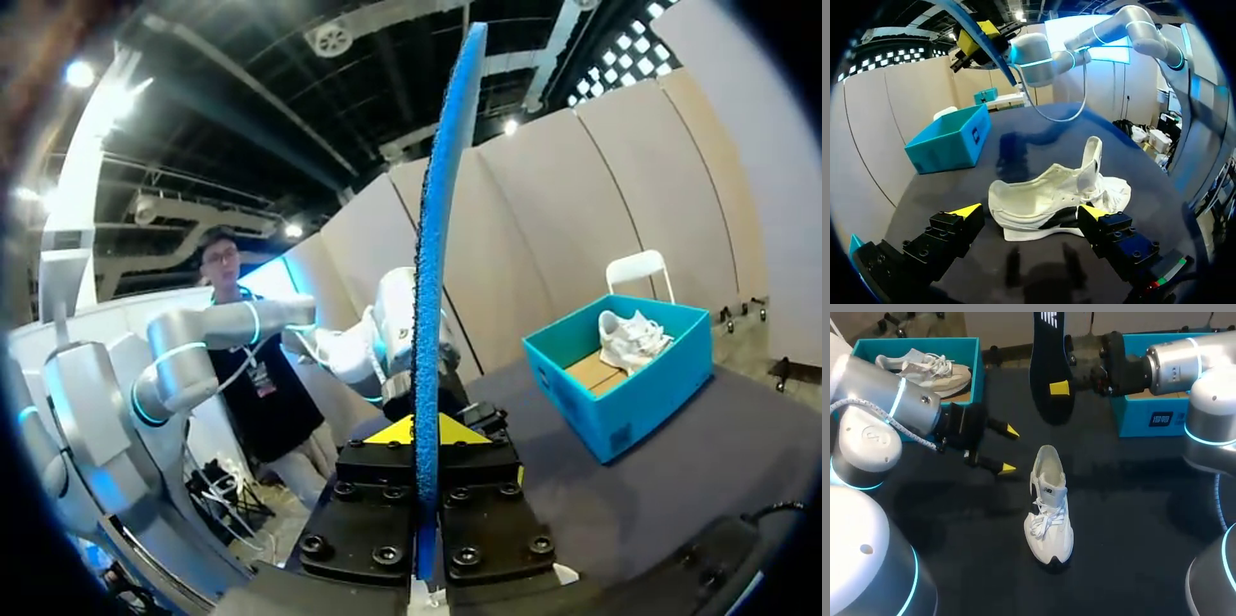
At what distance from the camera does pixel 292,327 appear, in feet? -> 2.0 ft
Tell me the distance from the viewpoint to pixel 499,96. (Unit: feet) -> 13.4 ft
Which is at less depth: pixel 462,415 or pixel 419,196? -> pixel 462,415
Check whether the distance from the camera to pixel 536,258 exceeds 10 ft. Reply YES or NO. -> NO
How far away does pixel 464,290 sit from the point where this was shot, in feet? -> 5.5 ft
